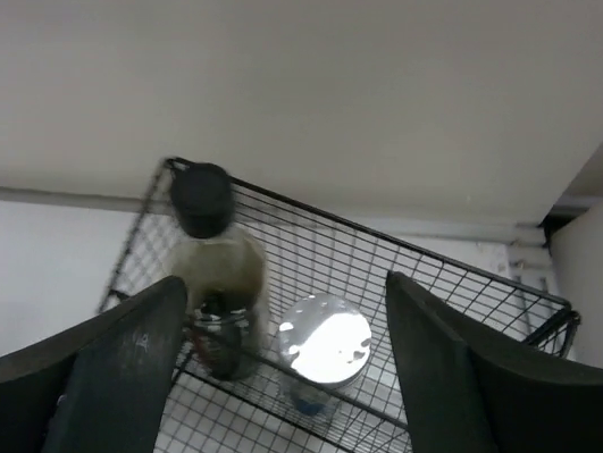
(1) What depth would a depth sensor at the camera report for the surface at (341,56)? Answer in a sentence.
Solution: The surface at (341,56) appears at a camera distance of 38.7 cm.
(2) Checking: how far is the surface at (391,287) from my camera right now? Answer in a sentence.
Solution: Looking through the camera, the surface at (391,287) is about 14.6 cm away.
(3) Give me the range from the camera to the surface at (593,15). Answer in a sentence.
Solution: From where the picture was taken, the surface at (593,15) is about 34.1 cm away.
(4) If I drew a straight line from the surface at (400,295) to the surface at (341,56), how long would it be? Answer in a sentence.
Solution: The actual distance between the surface at (400,295) and the surface at (341,56) is close to 30.7 cm.
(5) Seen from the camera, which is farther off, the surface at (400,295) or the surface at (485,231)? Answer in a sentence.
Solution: Comparing the surface at (485,231) and the surface at (400,295), the more distant object is the surface at (485,231).
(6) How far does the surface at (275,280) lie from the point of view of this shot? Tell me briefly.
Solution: The depth at the surface at (275,280) is 49.8 cm.
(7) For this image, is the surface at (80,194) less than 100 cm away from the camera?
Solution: yes
